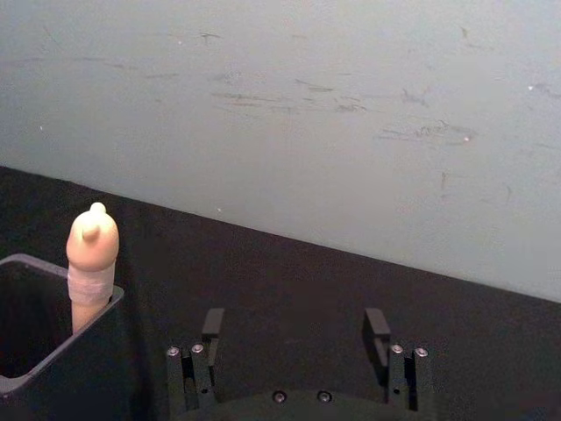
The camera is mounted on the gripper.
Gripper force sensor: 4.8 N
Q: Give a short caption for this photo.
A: Robot gripper near a dark surface and scuffed wall
Q: What is the true 3D distance from the spot at pixel x=407, y=121 to the point at x=91, y=254? Tell me briefly.
A: Approximately 313mm.
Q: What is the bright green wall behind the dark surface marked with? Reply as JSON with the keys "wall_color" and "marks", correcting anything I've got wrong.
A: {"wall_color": "grey, not bright green", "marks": "dark scuffs and scratches"}
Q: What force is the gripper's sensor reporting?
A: 4.8 N
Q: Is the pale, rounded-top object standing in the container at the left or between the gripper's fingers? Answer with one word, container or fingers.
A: Container
